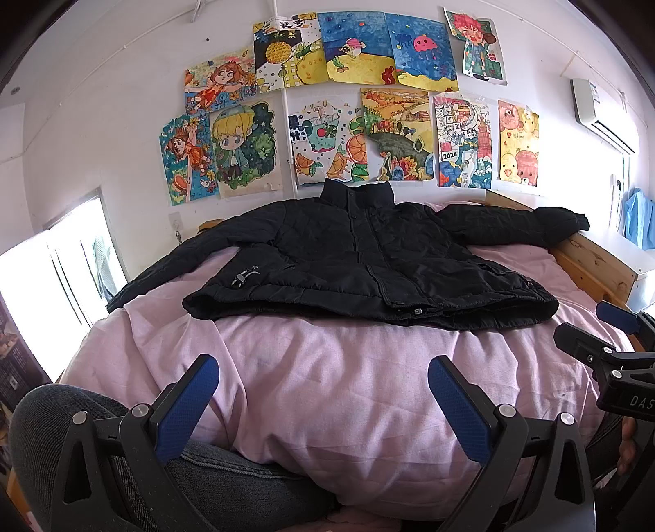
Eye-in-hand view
**Question:** what's the real distance the spot at (512, 344) to the spot at (376, 129)
**Answer:** 81.2 centimetres

**Question:** what's the real distance the spot at (430, 348) to the spot at (322, 127)
**Answer:** 81.7 centimetres

**Question:** what's the real distance the spot at (333, 487) to the spot at (325, 86)
**Answer:** 100.4 centimetres

**Question:** Would you say the spot at (512, 344) is behind the spot at (325, 86), depth-wise, from the camera's view?
**Answer:** nope

**Question:** Checking: how far is the spot at (115, 377) from my camera right now?
**Answer:** 18.0 centimetres

